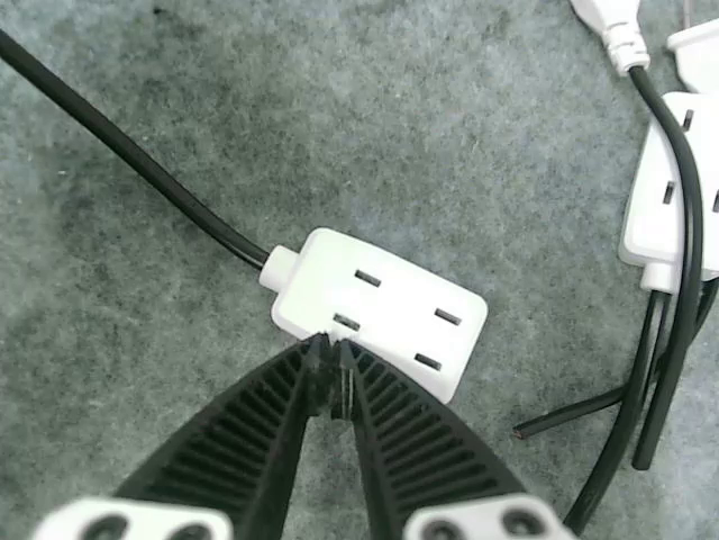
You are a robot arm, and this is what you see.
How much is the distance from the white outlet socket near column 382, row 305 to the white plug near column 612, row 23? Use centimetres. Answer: 11.6 centimetres
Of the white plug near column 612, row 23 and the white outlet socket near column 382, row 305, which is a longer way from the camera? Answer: The white plug
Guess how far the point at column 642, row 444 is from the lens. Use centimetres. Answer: 15.1 centimetres
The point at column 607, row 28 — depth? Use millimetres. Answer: 160 millimetres
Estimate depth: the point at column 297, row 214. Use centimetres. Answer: 14.7 centimetres
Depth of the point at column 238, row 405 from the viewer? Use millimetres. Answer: 97 millimetres
